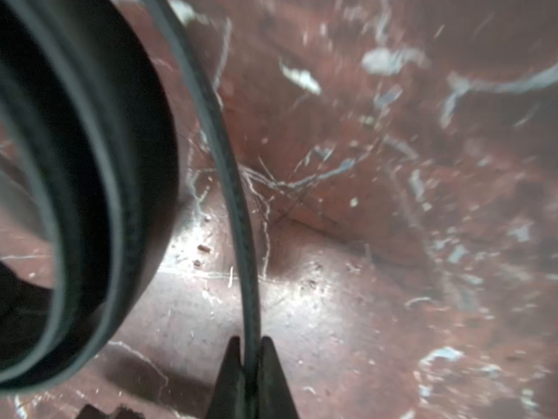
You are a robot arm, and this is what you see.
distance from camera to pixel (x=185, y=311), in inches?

5.1 in.

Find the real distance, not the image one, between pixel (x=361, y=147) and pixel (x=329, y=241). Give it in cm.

3.7 cm.

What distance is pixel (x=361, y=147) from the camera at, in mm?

110 mm.

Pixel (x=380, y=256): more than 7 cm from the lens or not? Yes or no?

Yes.

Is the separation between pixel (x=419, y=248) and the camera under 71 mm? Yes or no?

No.

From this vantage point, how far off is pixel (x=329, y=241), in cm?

12.0 cm.

